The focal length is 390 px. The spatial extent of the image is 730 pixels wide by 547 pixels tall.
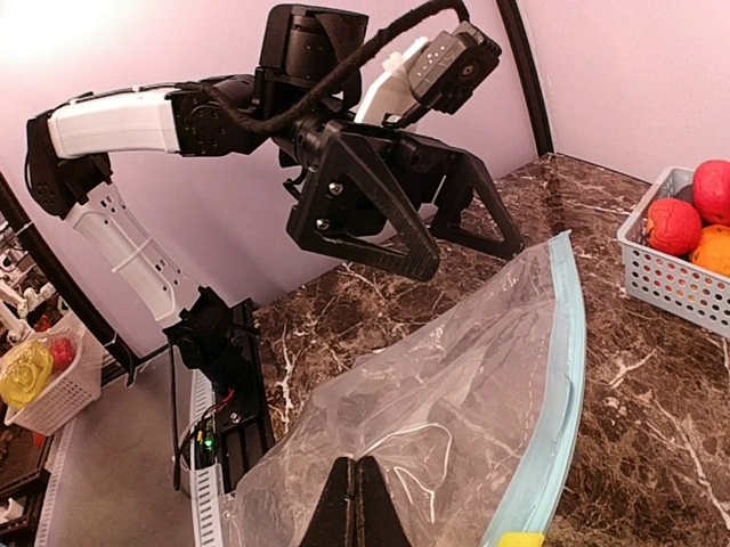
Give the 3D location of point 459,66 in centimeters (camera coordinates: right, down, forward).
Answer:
(5.6, -11.0, 18.3)

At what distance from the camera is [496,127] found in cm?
74.0

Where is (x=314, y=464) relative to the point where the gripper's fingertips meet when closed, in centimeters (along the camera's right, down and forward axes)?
(-4.4, 15.4, 29.5)

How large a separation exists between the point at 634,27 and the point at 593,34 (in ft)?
0.304

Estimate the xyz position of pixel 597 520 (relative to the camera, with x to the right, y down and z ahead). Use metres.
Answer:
(0.196, 0.199, 0.230)

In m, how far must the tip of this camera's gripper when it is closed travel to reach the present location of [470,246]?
0.198

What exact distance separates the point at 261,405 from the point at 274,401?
0.064 feet

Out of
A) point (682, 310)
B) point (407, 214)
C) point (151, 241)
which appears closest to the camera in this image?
point (407, 214)

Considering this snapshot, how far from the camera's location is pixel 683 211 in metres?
0.312

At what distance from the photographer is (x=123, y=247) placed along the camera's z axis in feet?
1.323

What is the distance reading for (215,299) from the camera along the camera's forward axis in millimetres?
499

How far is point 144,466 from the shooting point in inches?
18.45

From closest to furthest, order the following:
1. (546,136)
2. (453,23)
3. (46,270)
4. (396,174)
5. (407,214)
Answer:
(407,214) < (396,174) < (46,270) < (453,23) < (546,136)

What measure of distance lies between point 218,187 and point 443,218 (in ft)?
1.534

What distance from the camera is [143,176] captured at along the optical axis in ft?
1.872

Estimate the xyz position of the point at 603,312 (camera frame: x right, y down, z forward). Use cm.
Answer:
(29.0, 4.5, 39.0)

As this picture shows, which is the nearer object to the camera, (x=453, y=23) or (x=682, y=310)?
(x=682, y=310)

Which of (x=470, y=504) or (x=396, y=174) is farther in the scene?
(x=470, y=504)

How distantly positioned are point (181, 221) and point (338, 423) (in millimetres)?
433

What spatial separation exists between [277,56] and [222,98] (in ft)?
0.167

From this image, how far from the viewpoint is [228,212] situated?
2.129 feet

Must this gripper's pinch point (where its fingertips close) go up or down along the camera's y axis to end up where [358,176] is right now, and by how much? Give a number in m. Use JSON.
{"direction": "up", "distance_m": 0.098}

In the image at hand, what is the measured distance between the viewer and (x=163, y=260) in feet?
1.450

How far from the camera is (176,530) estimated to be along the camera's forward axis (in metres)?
0.364

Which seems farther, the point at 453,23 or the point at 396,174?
the point at 453,23

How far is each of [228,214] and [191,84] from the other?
0.392 m

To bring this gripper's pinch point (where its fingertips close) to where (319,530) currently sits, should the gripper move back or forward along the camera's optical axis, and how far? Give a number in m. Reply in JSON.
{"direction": "back", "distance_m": 0.033}
